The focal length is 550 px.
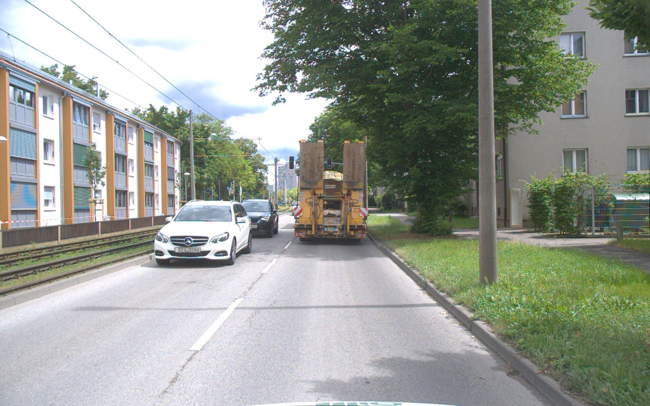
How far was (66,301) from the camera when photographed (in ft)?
27.7

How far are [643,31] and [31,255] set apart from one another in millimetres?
19003

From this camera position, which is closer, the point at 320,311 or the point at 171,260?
the point at 320,311

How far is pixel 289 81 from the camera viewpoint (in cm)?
2306

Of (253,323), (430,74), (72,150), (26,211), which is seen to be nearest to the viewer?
(253,323)

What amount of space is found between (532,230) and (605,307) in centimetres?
1723

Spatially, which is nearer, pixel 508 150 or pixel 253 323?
pixel 253 323

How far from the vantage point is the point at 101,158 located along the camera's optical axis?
40.2 meters

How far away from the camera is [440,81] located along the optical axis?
20.2m

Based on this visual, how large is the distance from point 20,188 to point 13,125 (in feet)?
10.3

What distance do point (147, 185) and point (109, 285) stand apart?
41.0 m

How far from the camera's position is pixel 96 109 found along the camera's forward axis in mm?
39344

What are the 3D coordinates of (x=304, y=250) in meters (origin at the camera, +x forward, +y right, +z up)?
(17.20, -0.81, -1.53)

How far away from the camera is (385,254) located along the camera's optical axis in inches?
632

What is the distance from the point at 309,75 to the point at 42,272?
36.7 feet

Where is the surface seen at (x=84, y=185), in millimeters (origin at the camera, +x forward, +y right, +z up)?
(35938, -16157, 905)

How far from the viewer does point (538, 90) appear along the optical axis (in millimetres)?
20765

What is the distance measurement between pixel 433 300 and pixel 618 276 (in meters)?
2.79

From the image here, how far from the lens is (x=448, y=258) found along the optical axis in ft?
38.7

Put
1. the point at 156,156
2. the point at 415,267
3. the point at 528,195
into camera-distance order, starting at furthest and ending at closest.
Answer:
the point at 156,156 > the point at 528,195 > the point at 415,267

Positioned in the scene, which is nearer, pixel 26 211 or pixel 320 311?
pixel 320 311

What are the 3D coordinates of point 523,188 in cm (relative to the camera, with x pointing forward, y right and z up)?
(2518, 892, 47)

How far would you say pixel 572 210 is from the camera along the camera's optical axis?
19422mm
